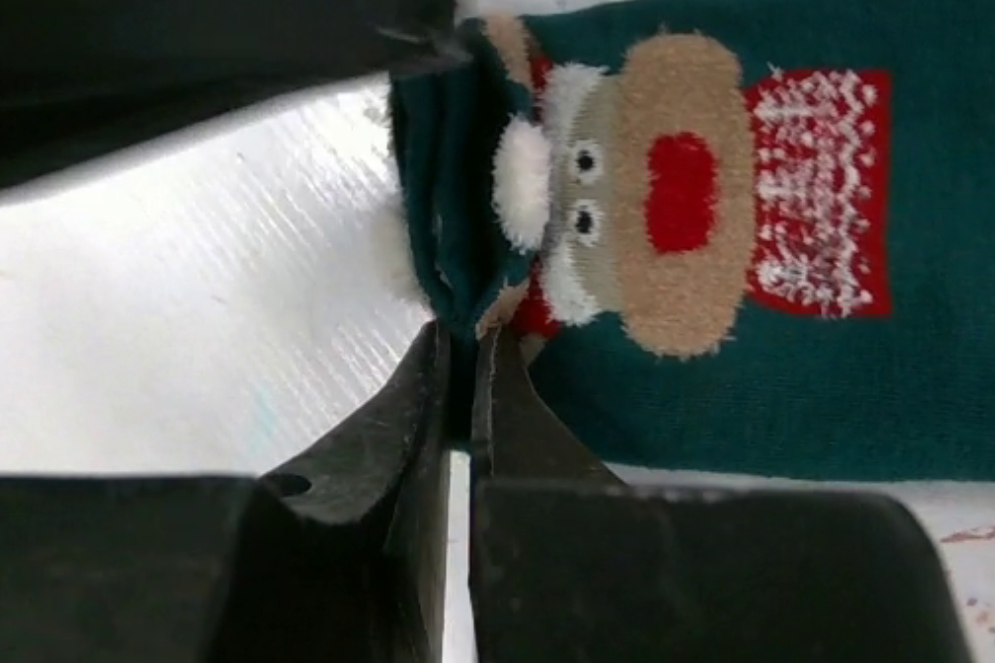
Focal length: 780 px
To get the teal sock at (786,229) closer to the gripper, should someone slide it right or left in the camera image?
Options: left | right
left
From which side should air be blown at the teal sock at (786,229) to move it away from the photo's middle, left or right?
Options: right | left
left
